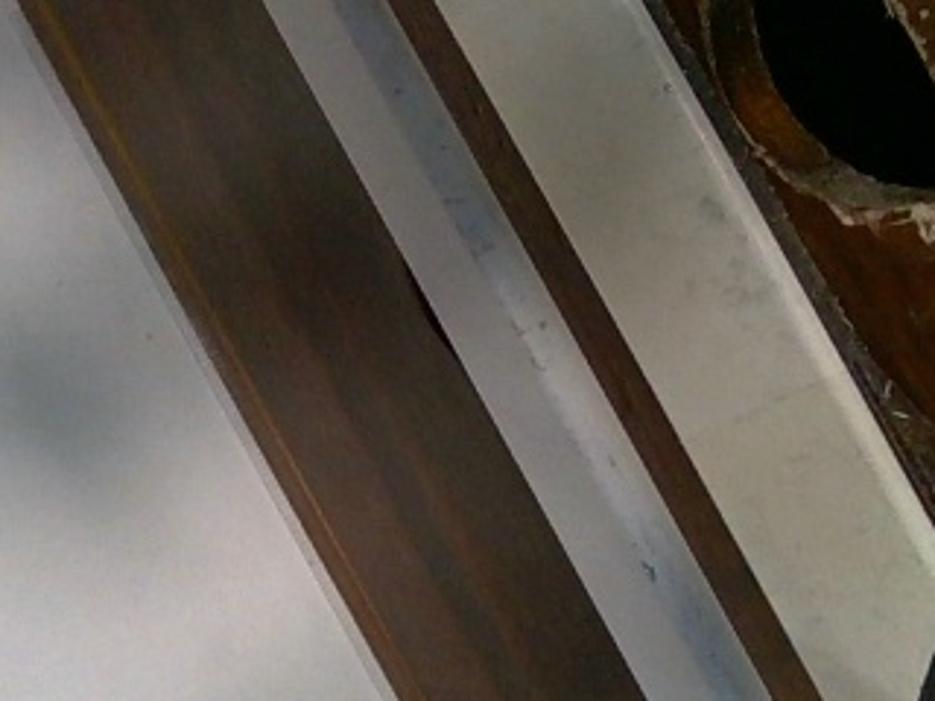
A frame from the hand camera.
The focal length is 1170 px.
how much to move the arm left or right and up or down so it lines up with the handle at x=559, y=369
1.9 cm to the right / 0.7 cm up
how much further does the gripper need to advance to be level with the handle at x=559, y=369
(a) 4.3 cm (b) 9.2 cm
(a)
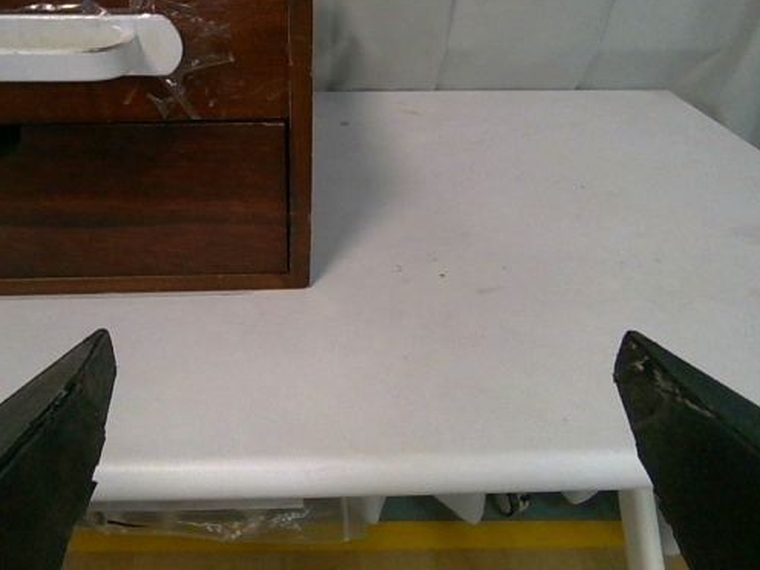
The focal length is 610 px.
how much to move the arm left or right and up or down so it lines up with the drawer at x=241, y=3
(a) 3.9 cm to the left / 0.8 cm up (b) 3.9 cm to the right / 0.8 cm up
(a)
how much further does the gripper need to advance to be level with the drawer at x=241, y=3
(a) 15.1 cm (b) 23.0 cm (c) 35.0 cm (d) 53.2 cm
(b)
